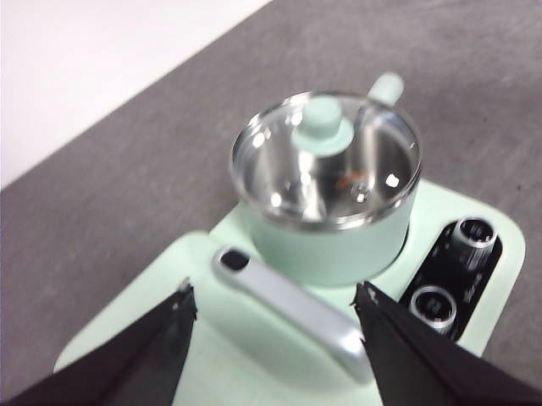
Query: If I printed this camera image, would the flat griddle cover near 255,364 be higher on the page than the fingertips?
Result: No.
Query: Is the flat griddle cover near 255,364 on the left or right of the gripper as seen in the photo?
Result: Left!
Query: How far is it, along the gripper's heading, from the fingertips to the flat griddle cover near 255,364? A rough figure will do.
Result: Around 0.10m forward.
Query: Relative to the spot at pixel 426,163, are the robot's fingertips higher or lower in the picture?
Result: In the picture, the robot's fingertips appear lower than the spot at pixel 426,163.
